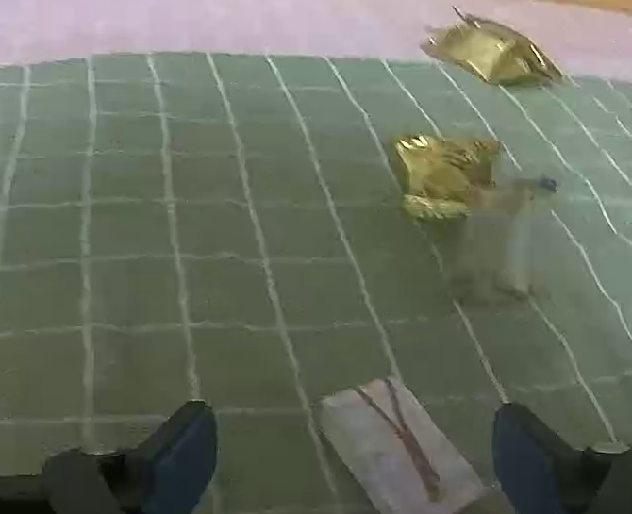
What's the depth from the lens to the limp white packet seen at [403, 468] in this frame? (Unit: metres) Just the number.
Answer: 0.181
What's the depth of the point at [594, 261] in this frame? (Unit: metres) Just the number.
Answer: 0.257
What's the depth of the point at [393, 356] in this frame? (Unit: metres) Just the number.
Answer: 0.210
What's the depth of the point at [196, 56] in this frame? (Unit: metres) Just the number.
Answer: 0.337
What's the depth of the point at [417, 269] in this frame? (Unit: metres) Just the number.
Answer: 0.240
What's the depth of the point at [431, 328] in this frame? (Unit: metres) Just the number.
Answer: 0.220
